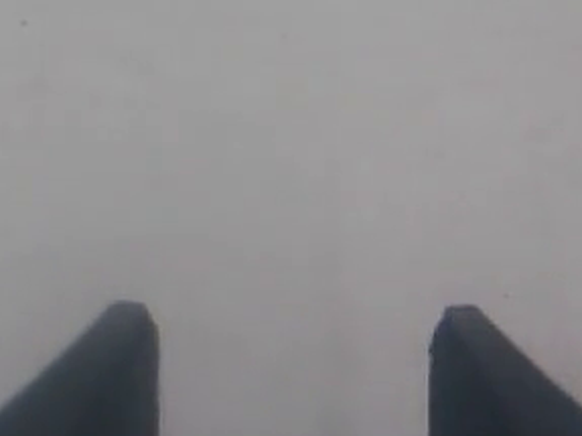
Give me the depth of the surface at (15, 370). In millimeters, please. 242
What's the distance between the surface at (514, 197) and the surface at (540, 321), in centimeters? 4
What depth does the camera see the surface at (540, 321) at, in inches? 11
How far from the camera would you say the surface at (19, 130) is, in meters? 0.27
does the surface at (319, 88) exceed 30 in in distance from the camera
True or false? False.
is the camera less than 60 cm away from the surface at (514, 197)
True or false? True.
